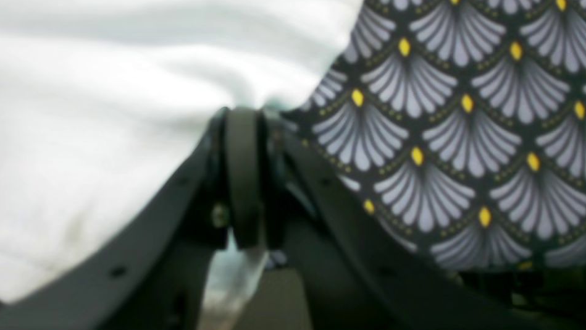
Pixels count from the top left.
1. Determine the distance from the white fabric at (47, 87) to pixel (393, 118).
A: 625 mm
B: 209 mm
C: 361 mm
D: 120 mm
D: 120 mm
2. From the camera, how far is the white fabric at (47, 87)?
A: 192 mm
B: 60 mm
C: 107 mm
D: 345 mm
C: 107 mm
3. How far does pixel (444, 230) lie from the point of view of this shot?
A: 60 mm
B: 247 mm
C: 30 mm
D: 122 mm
D: 122 mm
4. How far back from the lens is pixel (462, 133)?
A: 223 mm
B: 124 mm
B: 124 mm
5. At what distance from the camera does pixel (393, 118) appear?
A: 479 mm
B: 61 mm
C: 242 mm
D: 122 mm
D: 122 mm
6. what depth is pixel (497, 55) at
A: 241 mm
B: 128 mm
B: 128 mm
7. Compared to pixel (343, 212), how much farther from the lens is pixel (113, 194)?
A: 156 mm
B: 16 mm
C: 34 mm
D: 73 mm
C: 34 mm
